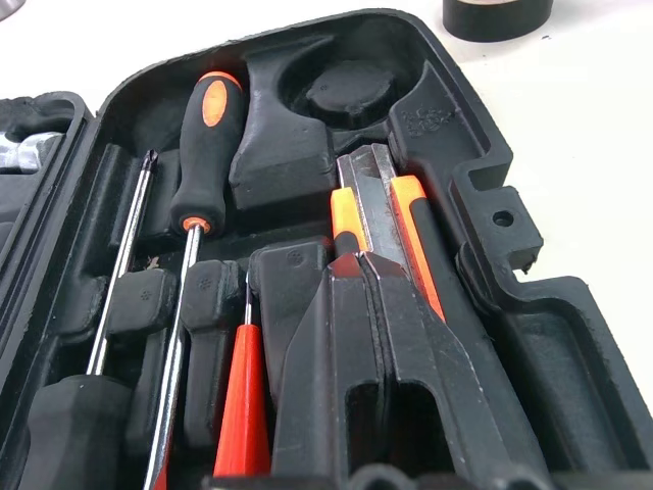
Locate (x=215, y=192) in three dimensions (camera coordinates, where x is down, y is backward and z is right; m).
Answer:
(-0.018, -0.136, -0.038)

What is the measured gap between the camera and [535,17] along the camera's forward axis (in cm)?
19.0

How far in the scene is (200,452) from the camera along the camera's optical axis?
0.311 ft

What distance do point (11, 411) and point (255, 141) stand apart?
10.5cm

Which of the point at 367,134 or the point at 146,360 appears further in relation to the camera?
the point at 367,134

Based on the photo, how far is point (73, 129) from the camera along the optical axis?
6.62 inches

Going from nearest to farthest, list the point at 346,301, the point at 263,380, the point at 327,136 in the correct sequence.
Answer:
the point at 346,301 < the point at 263,380 < the point at 327,136

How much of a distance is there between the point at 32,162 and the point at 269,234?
4.48 inches

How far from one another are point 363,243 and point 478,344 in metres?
0.04

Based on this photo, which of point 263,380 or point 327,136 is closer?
point 263,380

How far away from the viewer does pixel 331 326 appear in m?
0.07

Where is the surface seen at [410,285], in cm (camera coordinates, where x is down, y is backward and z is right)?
(0.8, -8.4, 1.7)

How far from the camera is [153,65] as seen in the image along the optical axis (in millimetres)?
184

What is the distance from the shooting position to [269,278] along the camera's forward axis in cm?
11.0

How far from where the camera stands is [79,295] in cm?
12.2

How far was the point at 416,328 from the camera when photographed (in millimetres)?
68
